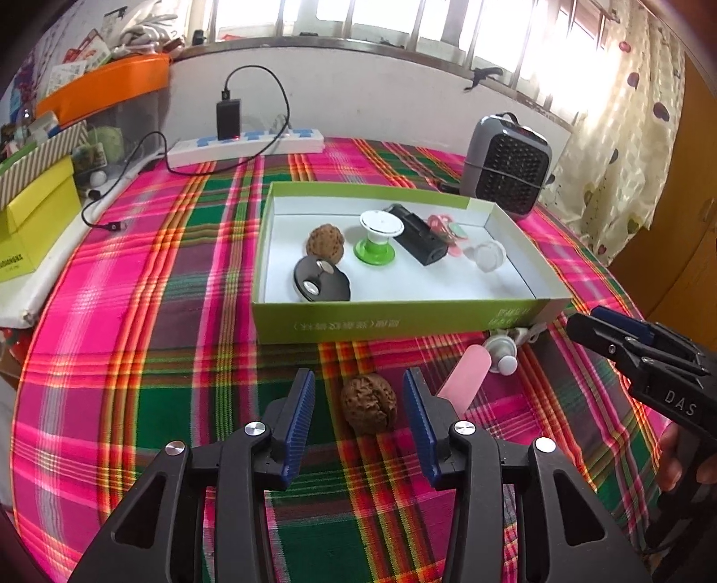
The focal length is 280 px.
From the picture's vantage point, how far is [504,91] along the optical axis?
0.447m

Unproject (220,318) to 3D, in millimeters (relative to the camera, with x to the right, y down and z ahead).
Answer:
(-88, 8, 161)

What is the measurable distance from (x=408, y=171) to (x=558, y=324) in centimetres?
30.9

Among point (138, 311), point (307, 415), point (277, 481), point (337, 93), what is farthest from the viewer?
point (337, 93)

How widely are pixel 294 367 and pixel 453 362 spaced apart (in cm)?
9.8

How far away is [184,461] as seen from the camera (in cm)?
5.8

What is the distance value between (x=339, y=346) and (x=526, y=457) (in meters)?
0.118

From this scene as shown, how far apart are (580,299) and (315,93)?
0.576m

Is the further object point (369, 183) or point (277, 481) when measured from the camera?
point (369, 183)

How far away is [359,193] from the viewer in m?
0.241

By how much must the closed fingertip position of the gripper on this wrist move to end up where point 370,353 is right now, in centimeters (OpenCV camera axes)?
(0.8, -0.6, 3.2)

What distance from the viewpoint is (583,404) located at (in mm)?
154

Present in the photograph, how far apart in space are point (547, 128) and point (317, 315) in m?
0.822

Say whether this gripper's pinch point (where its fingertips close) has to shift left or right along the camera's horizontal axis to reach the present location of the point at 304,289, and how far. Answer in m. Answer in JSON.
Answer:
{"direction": "left", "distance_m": 0.030}

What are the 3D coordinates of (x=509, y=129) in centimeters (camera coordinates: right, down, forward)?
(17.9, -20.8, 24.3)

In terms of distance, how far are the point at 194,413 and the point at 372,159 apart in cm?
41.7

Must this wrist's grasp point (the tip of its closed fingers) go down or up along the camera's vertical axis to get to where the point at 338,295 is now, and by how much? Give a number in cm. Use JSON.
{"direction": "up", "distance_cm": 4.1}

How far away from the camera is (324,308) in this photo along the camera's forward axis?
135 millimetres

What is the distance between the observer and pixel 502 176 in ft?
0.927

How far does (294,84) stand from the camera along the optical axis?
1.349 ft

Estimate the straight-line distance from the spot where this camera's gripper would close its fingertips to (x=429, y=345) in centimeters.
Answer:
6.3

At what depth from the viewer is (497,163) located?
0.898 feet

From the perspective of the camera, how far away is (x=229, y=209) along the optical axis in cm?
24.4

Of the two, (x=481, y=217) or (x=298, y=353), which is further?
(x=481, y=217)

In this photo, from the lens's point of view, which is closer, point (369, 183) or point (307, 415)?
point (307, 415)

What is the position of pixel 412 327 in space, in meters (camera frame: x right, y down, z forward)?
(0.032, 0.013, 0.164)

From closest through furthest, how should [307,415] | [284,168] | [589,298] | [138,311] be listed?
[307,415] < [138,311] < [589,298] < [284,168]
